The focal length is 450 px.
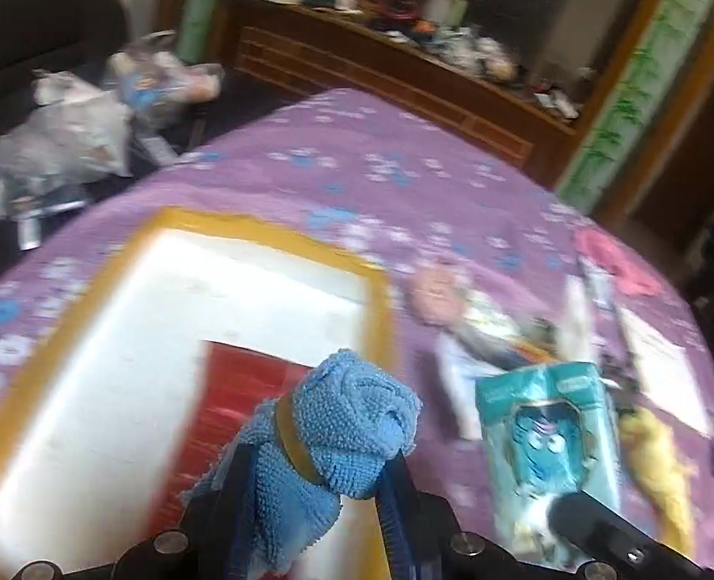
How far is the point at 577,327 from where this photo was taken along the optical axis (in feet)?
1.123

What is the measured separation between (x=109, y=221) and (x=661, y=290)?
96.3cm

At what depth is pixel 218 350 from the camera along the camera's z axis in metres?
0.253

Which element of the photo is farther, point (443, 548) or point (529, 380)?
point (529, 380)

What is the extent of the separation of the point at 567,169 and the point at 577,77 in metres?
0.333

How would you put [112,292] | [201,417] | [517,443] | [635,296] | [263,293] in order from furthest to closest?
[635,296]
[263,293]
[112,292]
[201,417]
[517,443]

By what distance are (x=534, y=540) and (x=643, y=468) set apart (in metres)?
0.282

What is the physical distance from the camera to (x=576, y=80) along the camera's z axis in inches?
50.17

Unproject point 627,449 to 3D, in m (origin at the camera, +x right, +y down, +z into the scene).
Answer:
(0.273, 0.148, 0.369)

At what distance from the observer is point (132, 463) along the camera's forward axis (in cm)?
20.6

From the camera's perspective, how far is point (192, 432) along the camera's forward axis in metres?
0.206

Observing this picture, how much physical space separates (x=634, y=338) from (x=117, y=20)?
5.078 feet

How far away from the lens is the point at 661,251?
3.763m

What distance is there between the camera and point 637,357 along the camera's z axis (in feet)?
1.710

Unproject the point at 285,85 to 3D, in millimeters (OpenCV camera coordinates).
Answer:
(-222, -685, 1376)

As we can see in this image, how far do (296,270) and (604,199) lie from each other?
146.2 centimetres

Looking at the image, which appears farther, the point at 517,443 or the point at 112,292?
the point at 112,292

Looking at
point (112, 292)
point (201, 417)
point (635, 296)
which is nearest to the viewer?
point (201, 417)

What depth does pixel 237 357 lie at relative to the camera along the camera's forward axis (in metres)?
0.250

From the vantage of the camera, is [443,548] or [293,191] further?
[293,191]

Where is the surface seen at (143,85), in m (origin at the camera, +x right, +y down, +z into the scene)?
(-0.544, -0.558, 1.008)

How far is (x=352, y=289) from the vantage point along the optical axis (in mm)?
368

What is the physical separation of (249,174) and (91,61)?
1.044 meters
